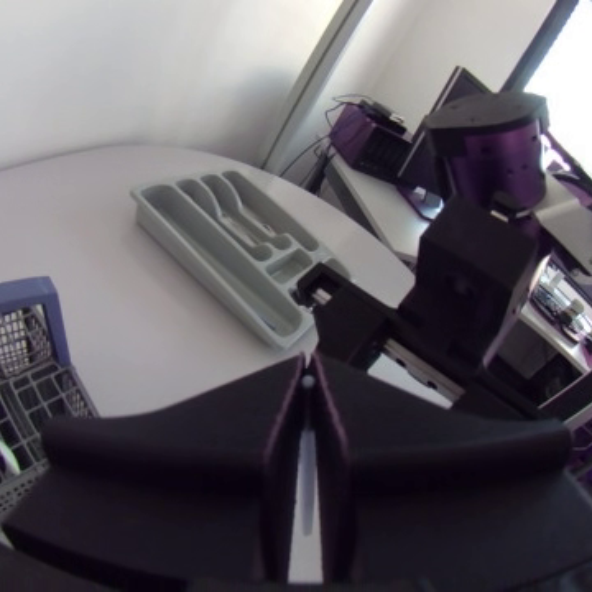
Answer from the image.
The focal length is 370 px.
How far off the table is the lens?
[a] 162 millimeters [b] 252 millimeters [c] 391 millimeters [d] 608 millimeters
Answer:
c
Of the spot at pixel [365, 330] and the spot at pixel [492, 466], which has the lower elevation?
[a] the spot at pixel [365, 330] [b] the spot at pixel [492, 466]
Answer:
a
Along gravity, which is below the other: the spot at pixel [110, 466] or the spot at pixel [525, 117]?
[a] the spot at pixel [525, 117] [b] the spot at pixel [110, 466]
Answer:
b
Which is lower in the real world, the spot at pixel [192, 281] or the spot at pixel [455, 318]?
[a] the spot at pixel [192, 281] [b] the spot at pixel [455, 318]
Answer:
a
